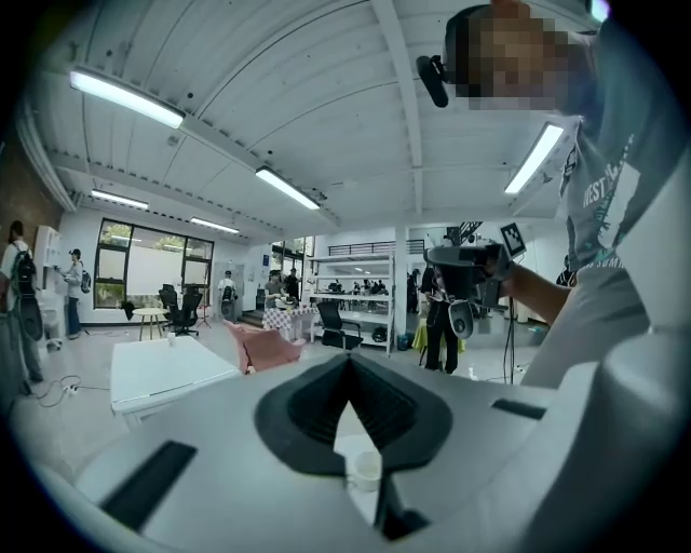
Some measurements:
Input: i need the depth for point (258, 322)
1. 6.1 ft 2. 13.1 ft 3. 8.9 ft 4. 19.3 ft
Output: 2. 13.1 ft
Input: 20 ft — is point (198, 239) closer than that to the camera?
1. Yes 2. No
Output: 1. Yes
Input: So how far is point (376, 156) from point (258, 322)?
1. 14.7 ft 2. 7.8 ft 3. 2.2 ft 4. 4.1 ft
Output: 1. 14.7 ft
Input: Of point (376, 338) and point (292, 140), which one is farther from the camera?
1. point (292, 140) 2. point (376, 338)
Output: 2. point (376, 338)
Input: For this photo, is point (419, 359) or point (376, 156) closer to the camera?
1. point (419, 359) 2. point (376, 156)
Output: 2. point (376, 156)
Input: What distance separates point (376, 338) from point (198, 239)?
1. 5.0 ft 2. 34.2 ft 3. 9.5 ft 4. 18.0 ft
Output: 4. 18.0 ft
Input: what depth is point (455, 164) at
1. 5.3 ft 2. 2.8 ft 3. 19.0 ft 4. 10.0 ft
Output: 1. 5.3 ft
